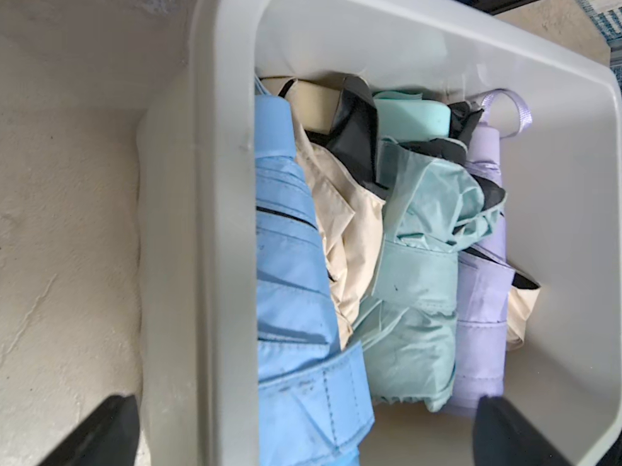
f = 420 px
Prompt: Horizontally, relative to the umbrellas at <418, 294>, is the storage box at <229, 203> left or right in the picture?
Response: left

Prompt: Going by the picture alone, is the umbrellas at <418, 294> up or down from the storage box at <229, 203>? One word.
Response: down

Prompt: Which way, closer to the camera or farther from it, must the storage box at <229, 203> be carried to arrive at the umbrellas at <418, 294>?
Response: farther

